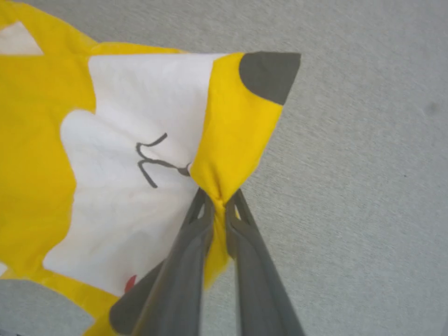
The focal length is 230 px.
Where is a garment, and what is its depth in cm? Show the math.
Pixel: (75, 131)
Opposite edges: (57, 290), (102, 43)
Apparent span = √((102 − 57)² + (290 − 43)²) = 251 px
True span ≈ 16.5 cm
Depth = focal length × true span ÷ apparent span = 230 × 16.5 ÷ 251 = 15.1 cm
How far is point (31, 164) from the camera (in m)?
0.143
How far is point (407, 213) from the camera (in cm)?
20.5
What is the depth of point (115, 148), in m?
0.145
